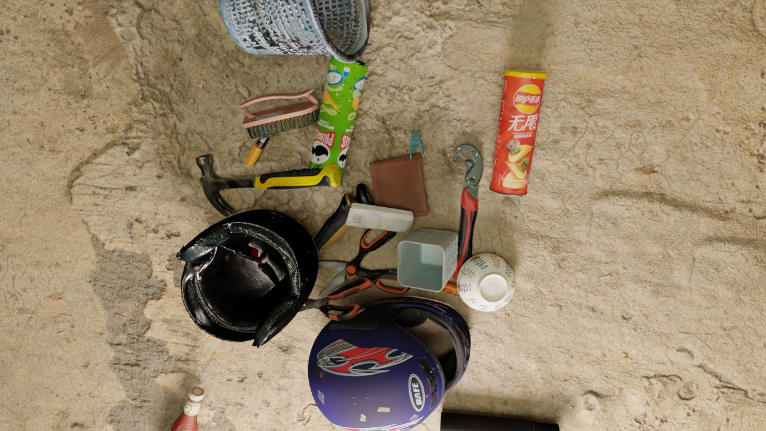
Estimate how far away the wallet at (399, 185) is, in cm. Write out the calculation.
Edge pixels: (407, 155), (415, 217)
Real size across the line of sight ≈ 12.0 cm
Size in pixels = √((415 - 407)² + (217 - 155)²) = 63 px
Focal length ≈ 550 px
Distance = focal length · real size / size in pixels = 550 · 12.0 / 63 = 104.8 cm
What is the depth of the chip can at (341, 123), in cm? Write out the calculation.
Edge pixels: (347, 63), (326, 166)
Real size across the line of sight ≈ 19.6 cm
Size in pixels = √((347 - 326)² + (166 - 63)²) = 105 px
Distance = focal length · real size / size in pixels = 550 · 19.6 / 105 = 102.7 cm
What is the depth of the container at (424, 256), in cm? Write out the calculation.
Edge pixels: (427, 228), (427, 291)
Real size across the line of sight ≈ 11.8 cm
Size in pixels = 291 - 228 = 63 px
Distance = focal length · real size / size in pixels = 550 · 11.8 / 63 = 103.0 cm
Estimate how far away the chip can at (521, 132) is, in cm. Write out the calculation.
Edge pixels: (526, 70), (509, 194)
Real size across the line of sight ≈ 22.0 cm
Size in pixels = √((526 - 509)² + (194 - 70)²) = 125 px
Distance = focal length · real size / size in pixels = 550 · 22.0 / 125 = 96.8 cm
